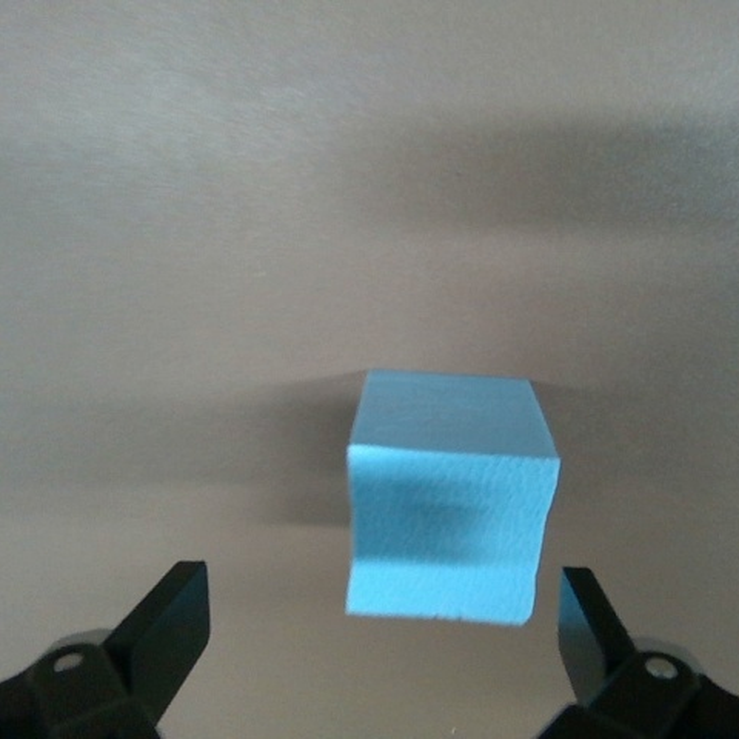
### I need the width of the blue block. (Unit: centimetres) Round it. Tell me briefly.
Around 5 cm, I'd say.

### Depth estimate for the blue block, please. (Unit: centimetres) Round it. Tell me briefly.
16 cm, roughly.

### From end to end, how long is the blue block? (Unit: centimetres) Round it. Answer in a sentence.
I make the blue block about 8 cm.

